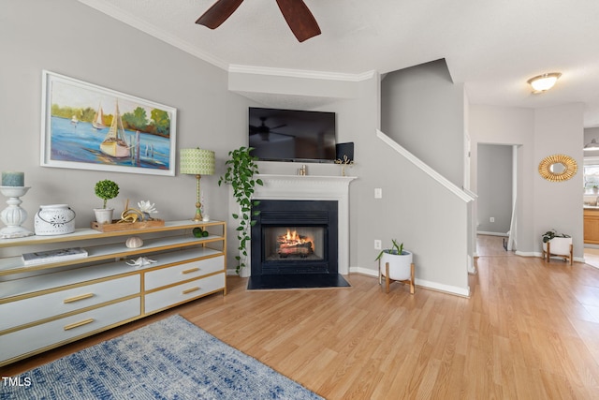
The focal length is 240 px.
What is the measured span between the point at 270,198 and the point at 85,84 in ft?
6.40

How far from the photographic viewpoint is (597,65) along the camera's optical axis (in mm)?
2711

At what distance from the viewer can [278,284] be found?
2.74m

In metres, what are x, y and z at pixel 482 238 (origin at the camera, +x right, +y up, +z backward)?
(4.24, -0.89, -5.63)

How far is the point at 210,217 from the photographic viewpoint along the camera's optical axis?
2.84 m

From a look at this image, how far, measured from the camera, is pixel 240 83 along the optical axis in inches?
117

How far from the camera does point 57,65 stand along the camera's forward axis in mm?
1817

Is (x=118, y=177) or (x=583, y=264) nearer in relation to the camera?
(x=118, y=177)

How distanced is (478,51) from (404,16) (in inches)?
40.8

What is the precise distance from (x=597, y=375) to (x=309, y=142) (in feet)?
9.75

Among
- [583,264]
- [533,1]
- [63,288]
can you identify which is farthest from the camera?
[583,264]

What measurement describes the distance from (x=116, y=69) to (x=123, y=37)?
297mm

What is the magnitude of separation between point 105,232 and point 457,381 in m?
2.41

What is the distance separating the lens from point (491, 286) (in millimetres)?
2789

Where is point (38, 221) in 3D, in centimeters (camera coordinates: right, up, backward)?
(-167, -14, -156)

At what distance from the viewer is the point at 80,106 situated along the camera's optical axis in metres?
1.91

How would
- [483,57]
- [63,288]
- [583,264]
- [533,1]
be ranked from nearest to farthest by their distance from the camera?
[63,288] → [533,1] → [483,57] → [583,264]

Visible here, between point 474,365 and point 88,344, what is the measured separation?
98.2 inches

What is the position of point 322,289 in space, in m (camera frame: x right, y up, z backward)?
(0.25, -0.97, -2.63)

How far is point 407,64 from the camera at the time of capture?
284 cm

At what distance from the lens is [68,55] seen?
73.4 inches

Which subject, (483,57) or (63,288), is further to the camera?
(483,57)

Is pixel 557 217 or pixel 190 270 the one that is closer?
pixel 190 270
